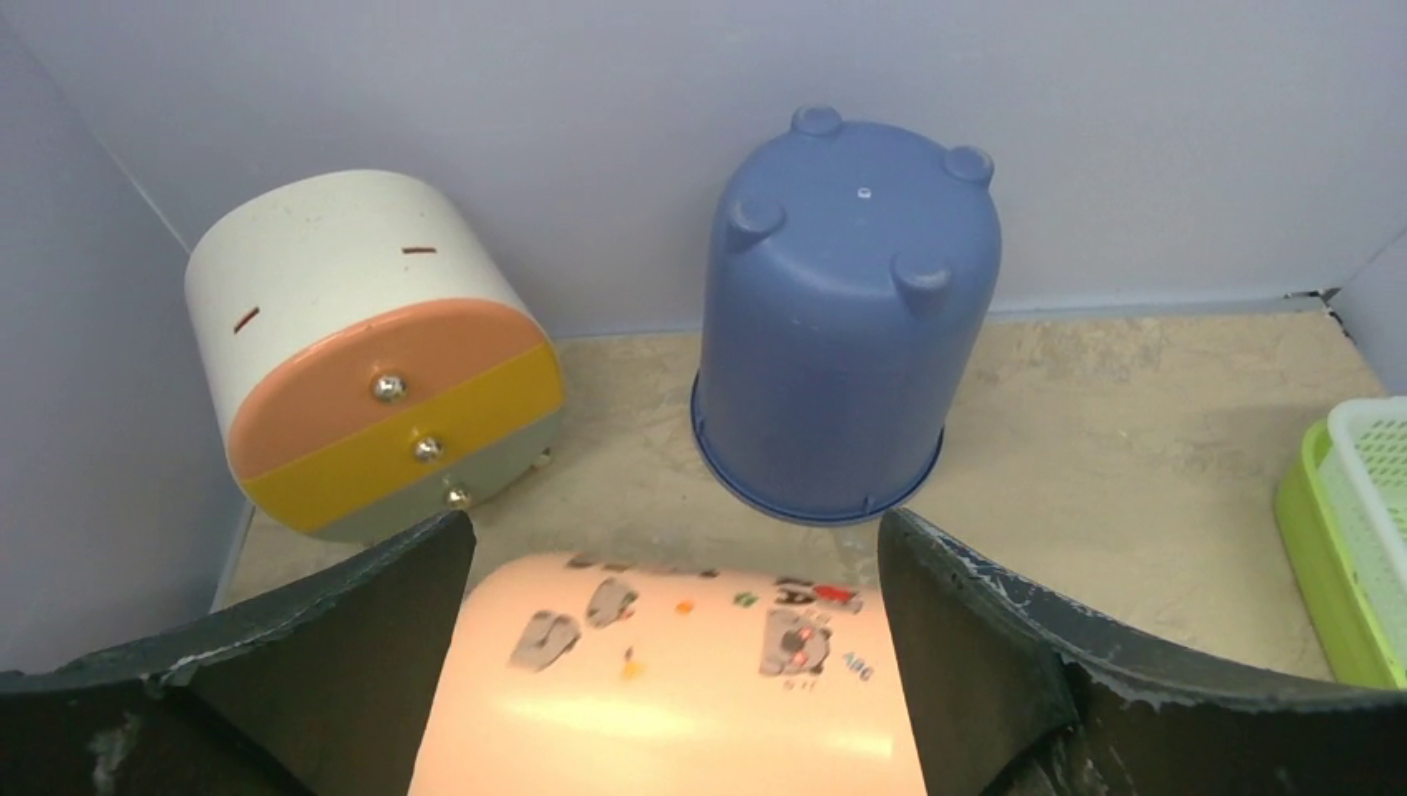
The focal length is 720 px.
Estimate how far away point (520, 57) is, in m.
0.518
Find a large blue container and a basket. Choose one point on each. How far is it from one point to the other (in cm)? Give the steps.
Large blue container: pixel (856, 231), depth ≈ 45.5 cm
Basket: pixel (1364, 488), depth ≈ 53.6 cm
Gap across the image ≈ 43.9 cm
Depth gap = 53.6 − 45.5 = 8.1 cm
Straight-line distance = √(gap across the image² + depth gap²) = √(43.9² + 8.1²) = 44.6 cm
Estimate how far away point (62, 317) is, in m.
0.495
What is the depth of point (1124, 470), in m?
0.668
